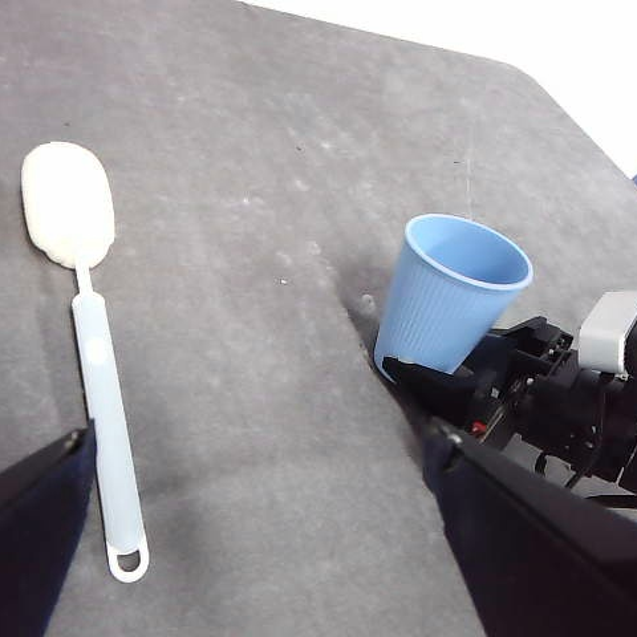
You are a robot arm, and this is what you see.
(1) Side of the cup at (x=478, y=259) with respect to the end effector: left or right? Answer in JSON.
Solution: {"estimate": "right"}
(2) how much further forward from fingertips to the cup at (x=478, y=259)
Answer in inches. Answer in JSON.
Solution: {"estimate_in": 11.2}
